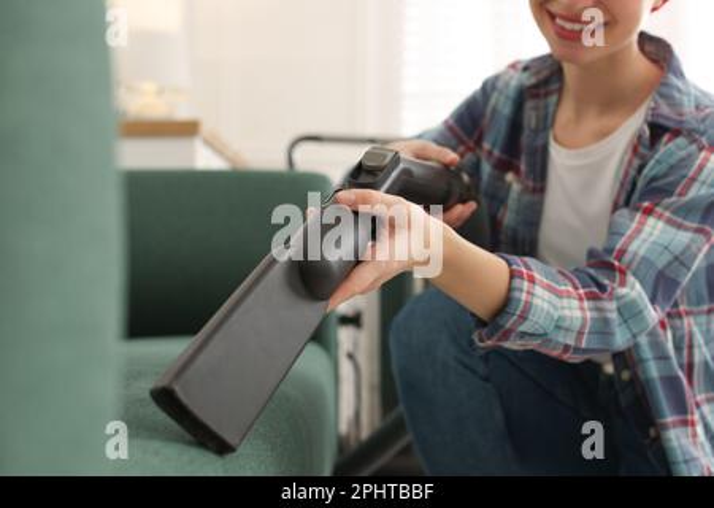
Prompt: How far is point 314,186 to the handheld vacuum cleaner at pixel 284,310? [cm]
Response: approx. 93.3 cm

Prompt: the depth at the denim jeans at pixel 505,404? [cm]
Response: approx. 187.7 cm

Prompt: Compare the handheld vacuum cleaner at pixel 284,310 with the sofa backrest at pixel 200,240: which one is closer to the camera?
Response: the handheld vacuum cleaner

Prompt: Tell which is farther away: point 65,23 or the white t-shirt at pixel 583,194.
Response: the white t-shirt at pixel 583,194

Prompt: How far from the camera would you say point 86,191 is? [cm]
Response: approx. 91.9 cm

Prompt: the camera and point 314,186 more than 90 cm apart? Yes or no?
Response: yes

